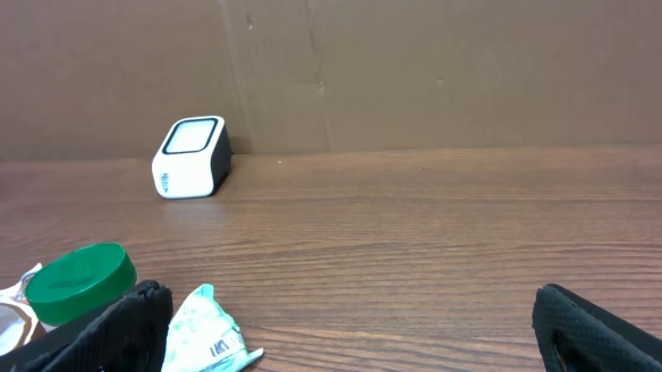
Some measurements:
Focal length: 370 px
**Question:** The soft white-and-green Kleenex tissue pack at column 205, row 341 lands on which side, left or right, if the image is flipped side-to-side?
**Answer:** right

**Question:** Is it false or true that the soft white-and-green Kleenex tissue pack at column 205, row 341 lies on the side of the green-lidded jar at column 88, row 276 opposite the right?
**Answer:** false

**Question:** Relative to the green-lidded jar at column 88, row 276, is the camera's pointing error a rightward one?
**Answer:** yes

